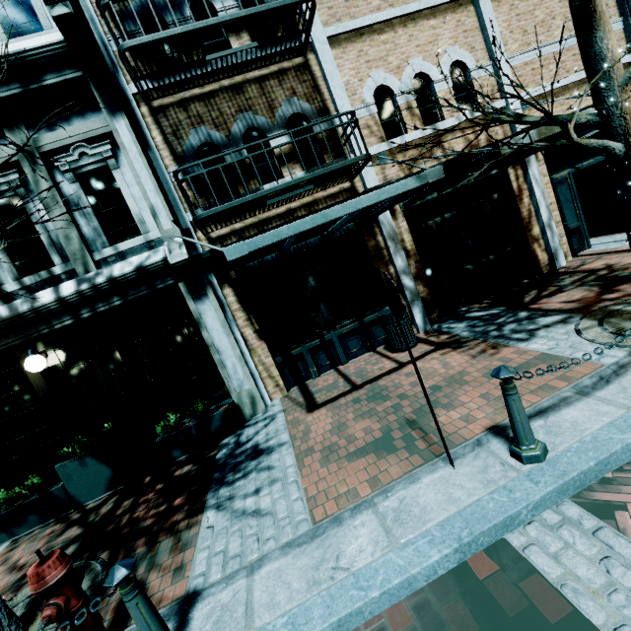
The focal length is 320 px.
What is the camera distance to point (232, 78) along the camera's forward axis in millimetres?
6305

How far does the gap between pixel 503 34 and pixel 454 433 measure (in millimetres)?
9216

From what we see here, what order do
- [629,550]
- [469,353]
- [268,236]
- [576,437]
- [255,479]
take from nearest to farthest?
[629,550] < [576,437] < [268,236] < [255,479] < [469,353]

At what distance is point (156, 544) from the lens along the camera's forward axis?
377cm

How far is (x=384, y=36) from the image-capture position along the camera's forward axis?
6836mm

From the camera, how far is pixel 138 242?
601cm

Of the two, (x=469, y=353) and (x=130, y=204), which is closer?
(x=469, y=353)

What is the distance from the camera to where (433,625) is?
6.72 feet

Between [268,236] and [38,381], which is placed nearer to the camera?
[268,236]

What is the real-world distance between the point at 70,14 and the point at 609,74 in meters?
7.35

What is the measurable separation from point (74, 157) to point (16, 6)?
2.66 meters

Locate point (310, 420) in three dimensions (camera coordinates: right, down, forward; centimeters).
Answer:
(-9, 177, 530)

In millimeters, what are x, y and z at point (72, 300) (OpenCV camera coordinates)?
(-4318, -272, 5605)

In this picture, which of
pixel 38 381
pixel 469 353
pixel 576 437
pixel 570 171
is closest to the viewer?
pixel 576 437

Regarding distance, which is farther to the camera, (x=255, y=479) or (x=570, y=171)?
(x=570, y=171)

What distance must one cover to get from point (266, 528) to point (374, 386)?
9.57 feet

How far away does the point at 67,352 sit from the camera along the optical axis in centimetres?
595

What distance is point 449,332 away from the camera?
6574 millimetres

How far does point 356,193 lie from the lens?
695 centimetres

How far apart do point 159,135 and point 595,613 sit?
322 inches

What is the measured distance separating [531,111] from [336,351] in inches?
295

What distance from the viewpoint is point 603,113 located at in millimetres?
3574

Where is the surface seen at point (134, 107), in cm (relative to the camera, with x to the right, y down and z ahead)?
(-336, -386, 587)
